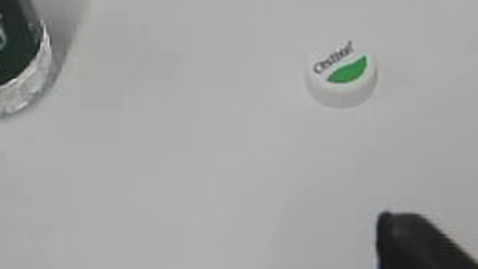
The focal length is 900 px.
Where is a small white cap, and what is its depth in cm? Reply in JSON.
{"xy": [345, 72], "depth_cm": 38.7}
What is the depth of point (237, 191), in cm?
37.5
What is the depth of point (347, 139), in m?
0.38
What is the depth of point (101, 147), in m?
0.39
